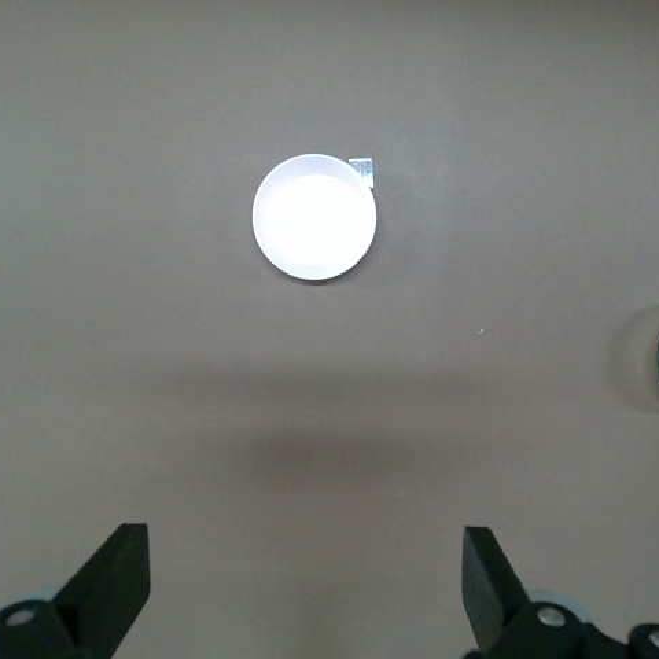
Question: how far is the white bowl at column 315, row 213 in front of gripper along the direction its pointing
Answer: 15.6 in

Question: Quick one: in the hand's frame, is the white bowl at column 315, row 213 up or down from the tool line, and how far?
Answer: up: 6.0 in

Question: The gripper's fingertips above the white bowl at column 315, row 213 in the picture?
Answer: no

